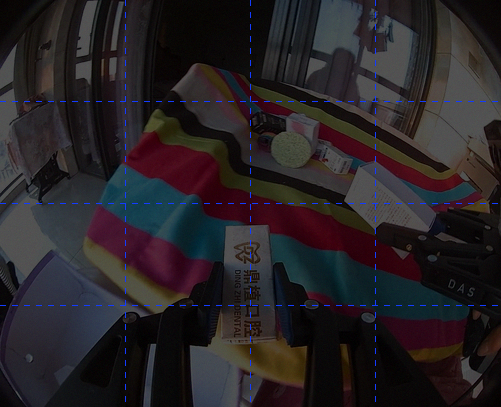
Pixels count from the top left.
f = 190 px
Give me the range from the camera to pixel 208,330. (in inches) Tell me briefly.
Pixel 208,330 has a depth from the camera of 2.6 inches.
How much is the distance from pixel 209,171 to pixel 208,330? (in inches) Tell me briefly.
Straight-line distance, pixel 209,171 to pixel 208,330: 7.5 inches.
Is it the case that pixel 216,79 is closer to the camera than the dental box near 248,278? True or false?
false
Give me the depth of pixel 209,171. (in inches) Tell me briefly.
The estimated depth of pixel 209,171 from the camera is 9.0 inches.
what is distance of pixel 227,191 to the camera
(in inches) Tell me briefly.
Along the camera's viewing axis, pixel 227,191 is 9.6 inches out.
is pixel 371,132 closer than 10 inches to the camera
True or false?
false
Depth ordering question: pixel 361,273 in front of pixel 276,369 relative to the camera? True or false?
false
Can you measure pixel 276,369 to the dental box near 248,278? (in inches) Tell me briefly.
Measured in 3D, the distance from pixel 276,369 to the dental box near 248,278 is 2.9 inches.
